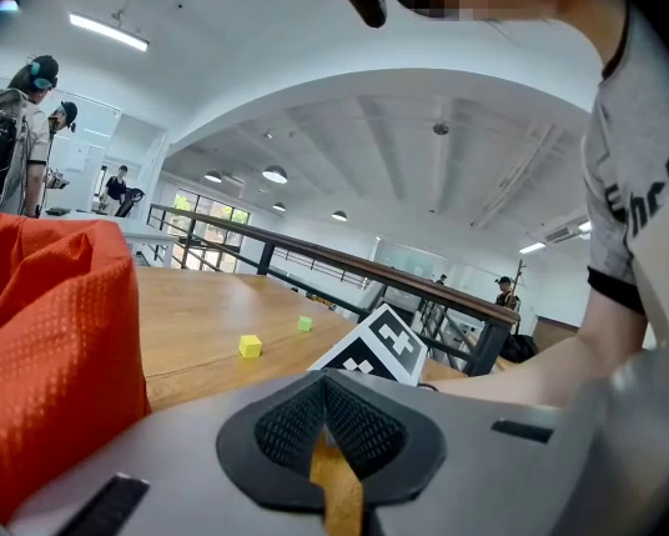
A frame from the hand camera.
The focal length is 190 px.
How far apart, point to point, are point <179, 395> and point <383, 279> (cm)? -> 77 cm
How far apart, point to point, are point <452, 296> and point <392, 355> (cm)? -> 69 cm
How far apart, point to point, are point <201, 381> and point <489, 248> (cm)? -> 653 cm
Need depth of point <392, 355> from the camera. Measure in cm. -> 13 cm
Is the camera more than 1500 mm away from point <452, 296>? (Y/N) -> N
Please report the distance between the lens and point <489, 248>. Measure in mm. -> 4657 mm
